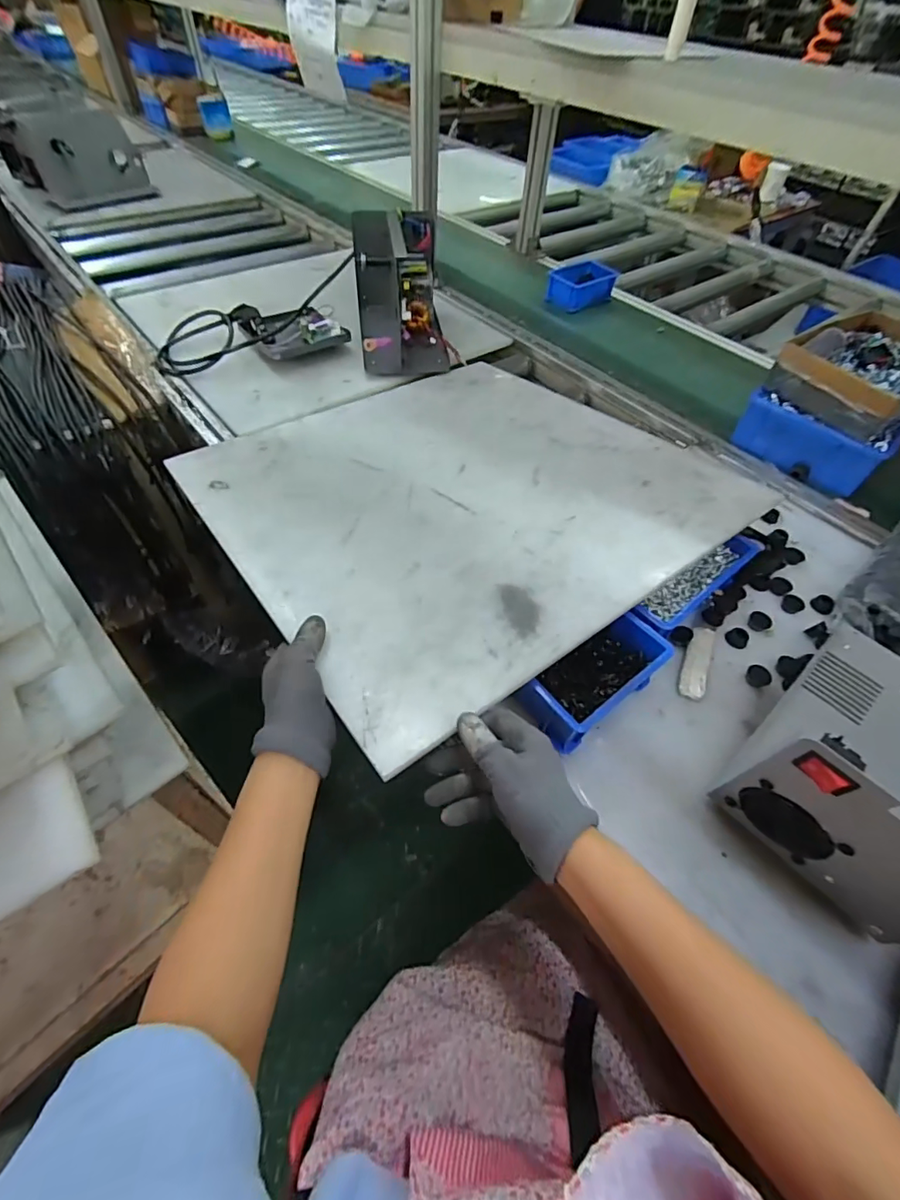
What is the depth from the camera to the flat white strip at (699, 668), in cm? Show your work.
Opposite edges: (703, 628), (689, 699)
True size parallel to the image plane ≈ 8.3 cm
Apparent size = sqrt((703 - 689)^2 + (699 - 628)^2) = 72 px
Focal length ≈ 500 px
Distance = focal length * true size / apparent size = 500 * 8.3 / 72 = 57.6 cm
